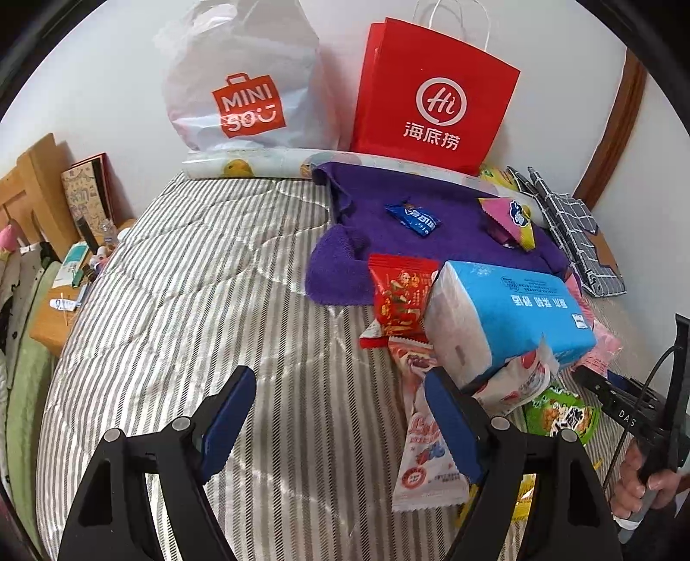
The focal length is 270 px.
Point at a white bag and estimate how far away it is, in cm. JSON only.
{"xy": [240, 82], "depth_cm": 23.5}
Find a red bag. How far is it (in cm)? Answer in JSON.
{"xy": [434, 96], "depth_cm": 29.4}
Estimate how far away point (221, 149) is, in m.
0.305
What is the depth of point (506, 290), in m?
0.164
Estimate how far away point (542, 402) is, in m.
0.138
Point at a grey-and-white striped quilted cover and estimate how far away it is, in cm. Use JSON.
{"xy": [199, 293], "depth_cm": 19.8}
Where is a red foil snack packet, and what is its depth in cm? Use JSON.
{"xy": [403, 281], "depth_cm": 17.7}
